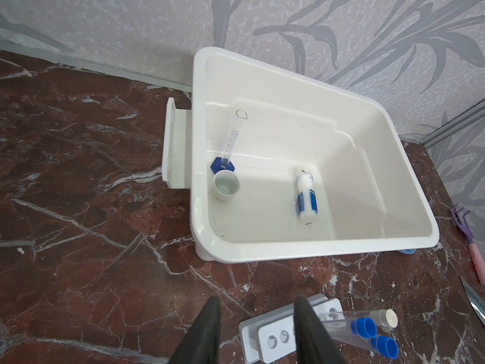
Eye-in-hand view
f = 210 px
in-plane offset from the gripper axis to the blue lid at <362, 325> (centimetres; use signs: + is right and up): [9.9, -10.7]
the blue lid at <362, 325> offset from the fingertips along pointing direction (centimetres): 5.9
